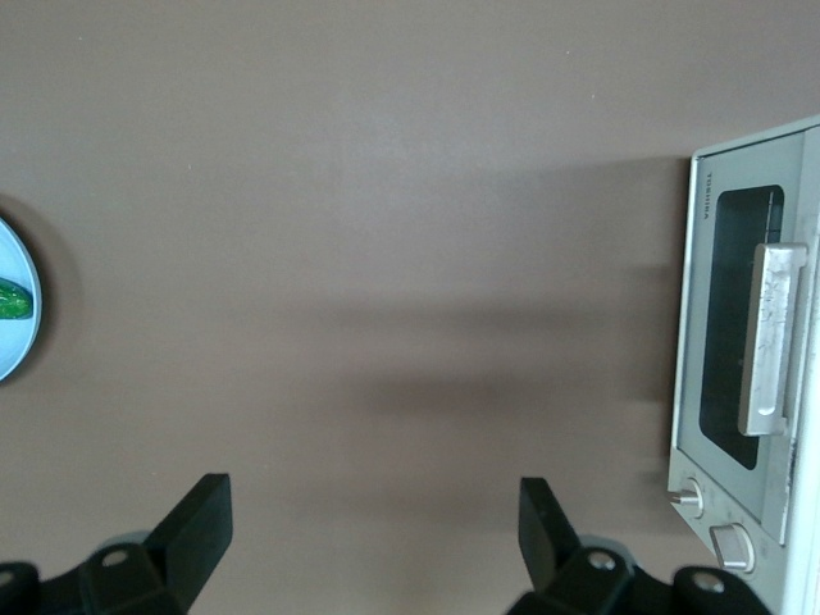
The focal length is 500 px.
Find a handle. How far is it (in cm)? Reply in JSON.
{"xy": [771, 338], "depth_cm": 33.0}
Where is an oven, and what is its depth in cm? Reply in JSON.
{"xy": [801, 322], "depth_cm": 32.2}
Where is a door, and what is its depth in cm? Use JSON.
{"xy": [718, 327], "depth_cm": 43.6}
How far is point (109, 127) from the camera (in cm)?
50.6
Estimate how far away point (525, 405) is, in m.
0.542
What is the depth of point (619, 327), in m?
0.525
